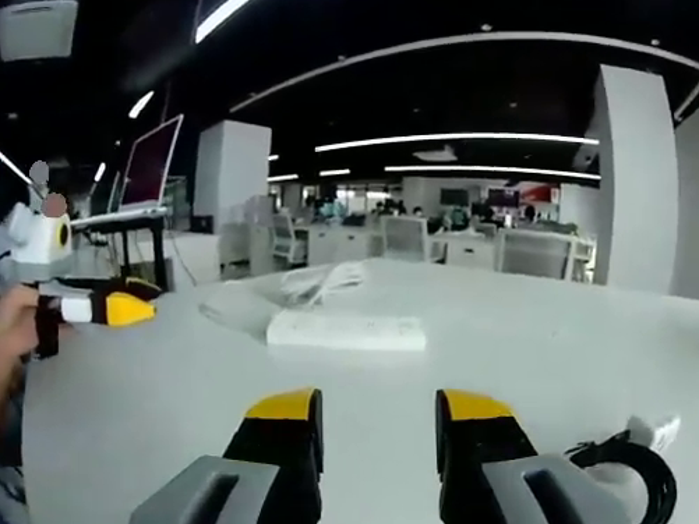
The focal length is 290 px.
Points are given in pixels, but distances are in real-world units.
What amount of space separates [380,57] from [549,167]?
10.742 feet

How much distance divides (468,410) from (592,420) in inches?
9.21

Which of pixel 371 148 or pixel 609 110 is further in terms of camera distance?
pixel 371 148

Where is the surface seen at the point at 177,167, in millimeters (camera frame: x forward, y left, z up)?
(4551, 3193, 1706)

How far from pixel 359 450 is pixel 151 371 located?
0.814 ft

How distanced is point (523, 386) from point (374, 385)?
0.554 feet

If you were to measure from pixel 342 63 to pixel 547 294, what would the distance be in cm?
316.7

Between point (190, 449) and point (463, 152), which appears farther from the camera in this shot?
point (463, 152)

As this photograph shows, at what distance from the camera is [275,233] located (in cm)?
360.7

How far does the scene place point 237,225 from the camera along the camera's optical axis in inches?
173.16

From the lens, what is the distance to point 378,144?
452.1 centimetres

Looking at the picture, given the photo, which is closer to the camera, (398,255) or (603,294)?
(603,294)

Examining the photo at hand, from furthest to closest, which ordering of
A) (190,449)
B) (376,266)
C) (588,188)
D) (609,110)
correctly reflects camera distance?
(588,188) > (609,110) > (376,266) > (190,449)

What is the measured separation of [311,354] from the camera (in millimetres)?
356

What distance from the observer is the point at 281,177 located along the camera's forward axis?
5117 mm

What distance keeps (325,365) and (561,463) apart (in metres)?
0.30

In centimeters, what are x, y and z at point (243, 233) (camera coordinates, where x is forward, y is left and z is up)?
(444.5, 168.7, 45.0)

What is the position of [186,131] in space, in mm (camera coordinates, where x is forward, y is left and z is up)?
(4485, 3100, 2397)

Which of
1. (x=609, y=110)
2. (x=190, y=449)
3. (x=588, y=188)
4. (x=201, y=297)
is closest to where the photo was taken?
(x=190, y=449)

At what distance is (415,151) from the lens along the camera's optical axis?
4.39 meters

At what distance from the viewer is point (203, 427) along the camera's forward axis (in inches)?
7.72

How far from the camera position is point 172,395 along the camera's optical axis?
23.2 centimetres

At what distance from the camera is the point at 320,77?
3299 millimetres
